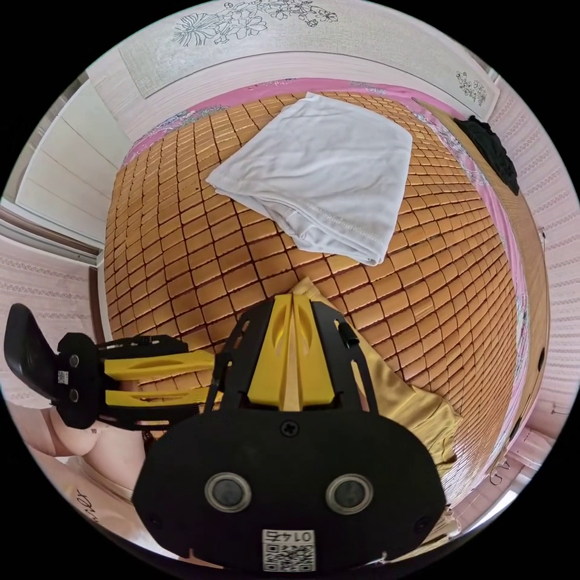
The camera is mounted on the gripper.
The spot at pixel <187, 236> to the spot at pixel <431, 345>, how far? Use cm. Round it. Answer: About 39 cm
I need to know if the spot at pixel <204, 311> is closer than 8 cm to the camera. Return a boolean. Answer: False
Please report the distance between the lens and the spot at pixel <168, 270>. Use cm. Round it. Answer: About 20 cm
